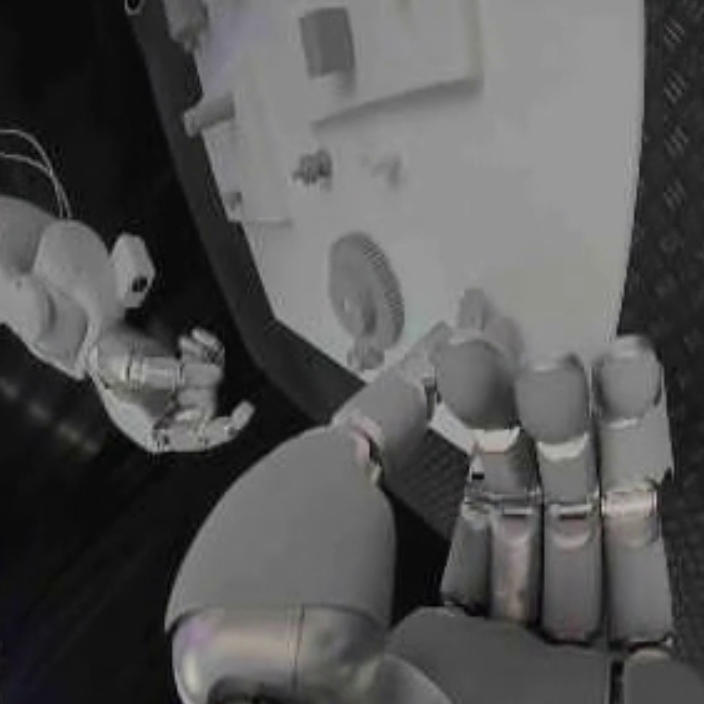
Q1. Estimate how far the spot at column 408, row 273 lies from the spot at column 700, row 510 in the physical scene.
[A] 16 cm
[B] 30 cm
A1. A

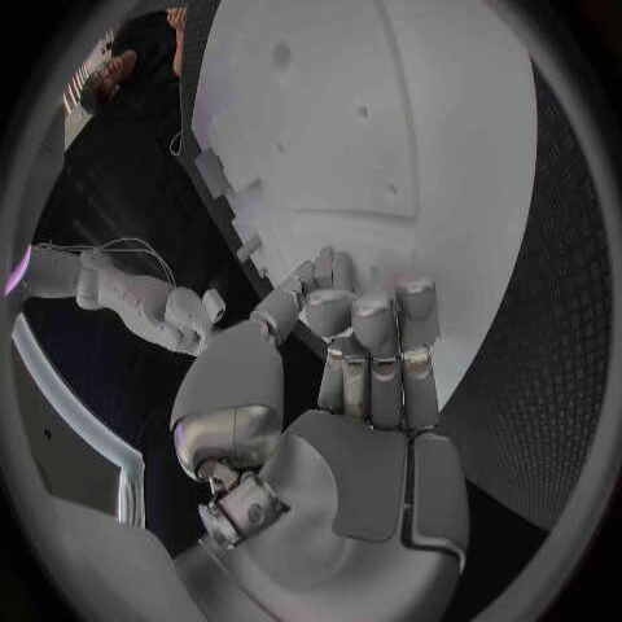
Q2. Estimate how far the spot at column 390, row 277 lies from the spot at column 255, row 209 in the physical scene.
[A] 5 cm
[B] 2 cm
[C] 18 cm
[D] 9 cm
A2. C

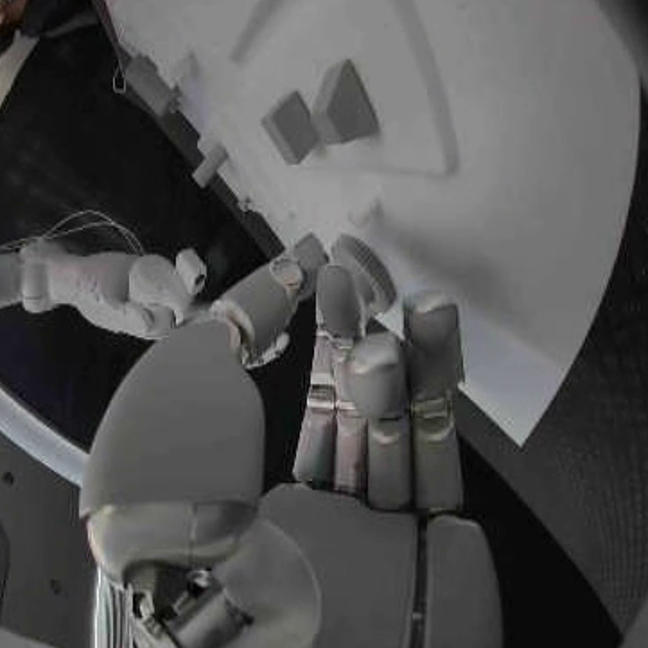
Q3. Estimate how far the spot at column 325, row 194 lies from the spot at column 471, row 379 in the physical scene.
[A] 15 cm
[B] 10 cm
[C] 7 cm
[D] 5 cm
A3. A

